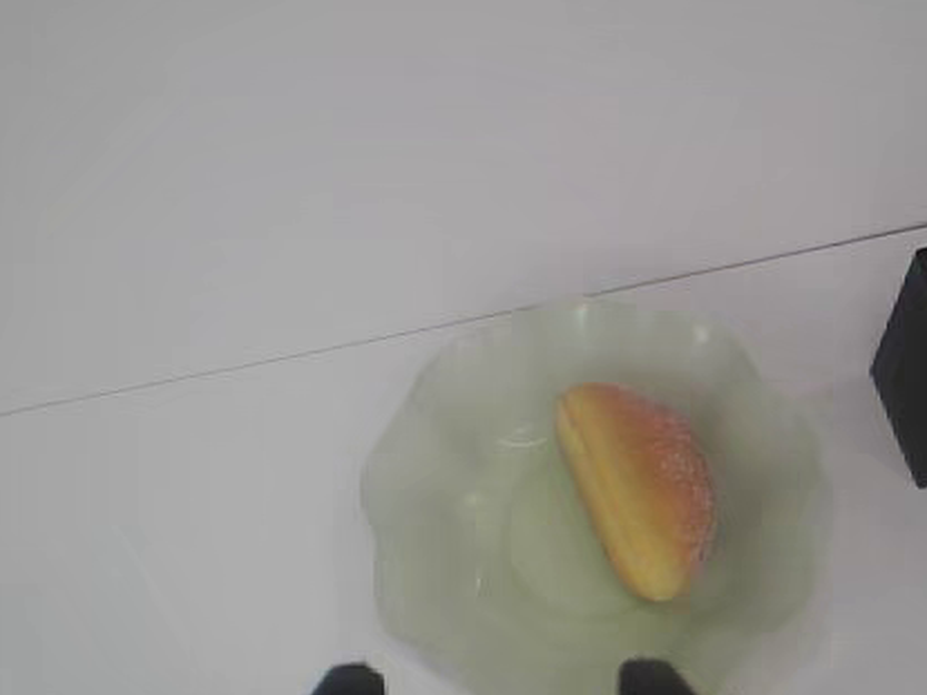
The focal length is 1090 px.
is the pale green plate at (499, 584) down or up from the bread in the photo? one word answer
down

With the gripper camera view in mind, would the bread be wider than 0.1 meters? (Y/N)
N

